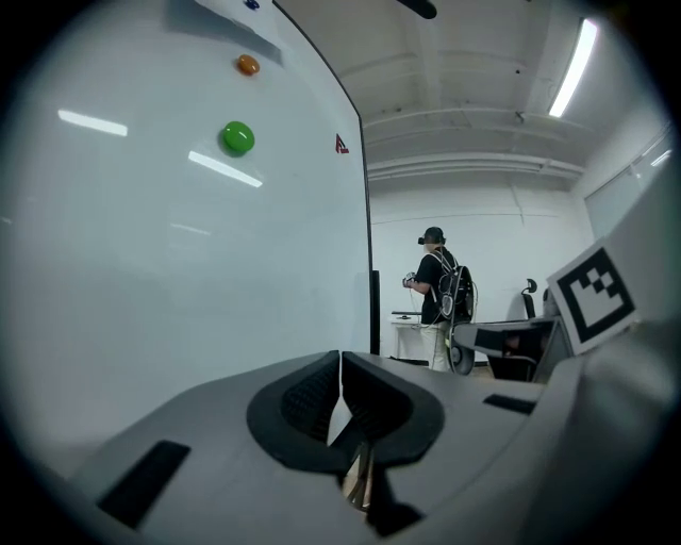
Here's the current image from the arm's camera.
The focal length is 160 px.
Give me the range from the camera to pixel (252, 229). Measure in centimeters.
12.3 centimeters
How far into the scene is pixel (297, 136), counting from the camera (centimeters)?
17.2 centimeters
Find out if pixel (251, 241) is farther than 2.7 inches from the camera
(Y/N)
Y
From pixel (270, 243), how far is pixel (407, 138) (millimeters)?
3142 millimeters
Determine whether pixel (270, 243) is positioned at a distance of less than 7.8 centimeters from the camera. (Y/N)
N
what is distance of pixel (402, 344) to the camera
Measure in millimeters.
2254 millimeters
